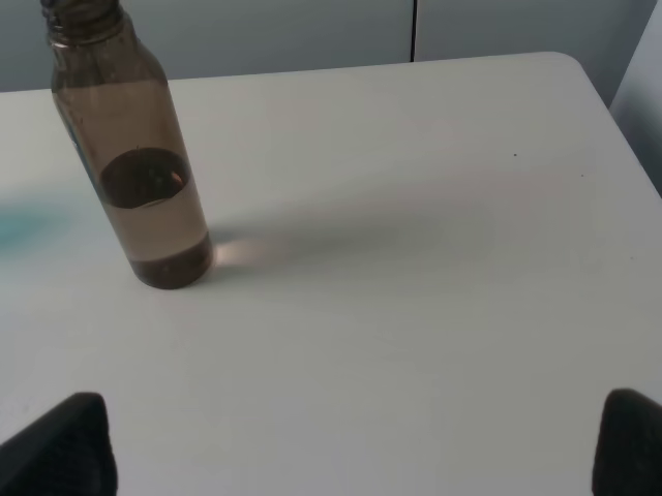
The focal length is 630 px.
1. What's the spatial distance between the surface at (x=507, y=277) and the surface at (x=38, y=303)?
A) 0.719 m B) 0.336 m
B)
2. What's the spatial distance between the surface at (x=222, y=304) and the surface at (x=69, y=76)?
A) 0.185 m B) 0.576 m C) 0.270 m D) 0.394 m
A)
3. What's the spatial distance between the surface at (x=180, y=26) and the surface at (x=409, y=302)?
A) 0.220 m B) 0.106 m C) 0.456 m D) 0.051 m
C)
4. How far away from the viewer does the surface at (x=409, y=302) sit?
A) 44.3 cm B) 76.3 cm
A)
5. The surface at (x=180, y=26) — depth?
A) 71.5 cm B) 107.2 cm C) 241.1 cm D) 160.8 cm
A)
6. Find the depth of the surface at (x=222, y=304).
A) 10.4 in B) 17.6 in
B)
